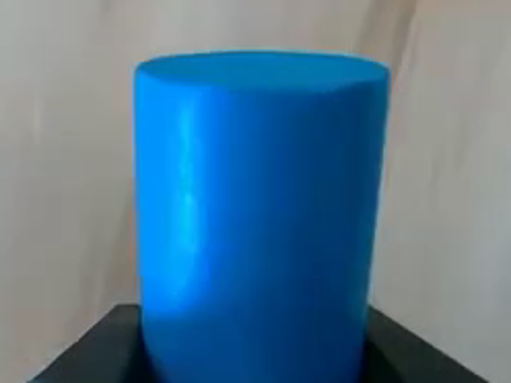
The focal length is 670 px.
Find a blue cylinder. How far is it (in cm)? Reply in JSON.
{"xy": [256, 118], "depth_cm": 7.1}
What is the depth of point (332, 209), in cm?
7.5
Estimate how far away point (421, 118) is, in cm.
14.9
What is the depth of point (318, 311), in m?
0.08
